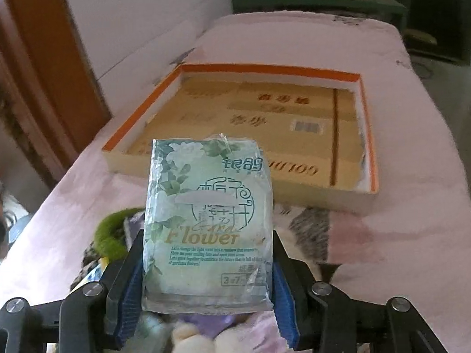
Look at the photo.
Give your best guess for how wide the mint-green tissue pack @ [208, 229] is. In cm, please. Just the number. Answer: 5
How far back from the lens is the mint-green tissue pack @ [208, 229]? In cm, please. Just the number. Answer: 10
